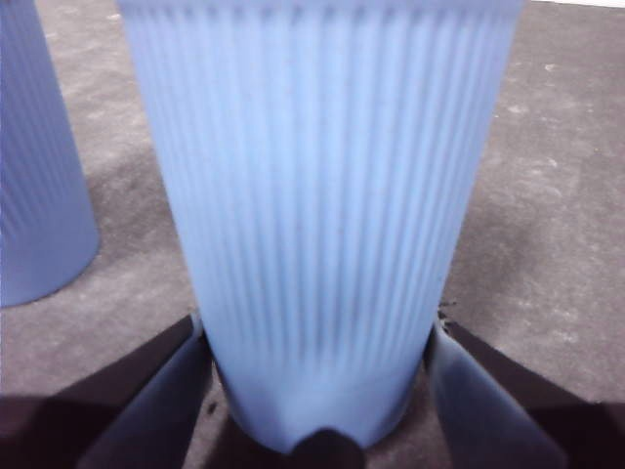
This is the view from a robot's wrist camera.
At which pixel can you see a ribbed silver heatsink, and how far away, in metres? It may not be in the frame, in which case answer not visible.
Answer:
not visible
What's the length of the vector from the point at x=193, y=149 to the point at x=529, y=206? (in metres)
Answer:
0.184m
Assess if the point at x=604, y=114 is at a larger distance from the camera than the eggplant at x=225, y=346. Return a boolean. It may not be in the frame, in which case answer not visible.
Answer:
not visible
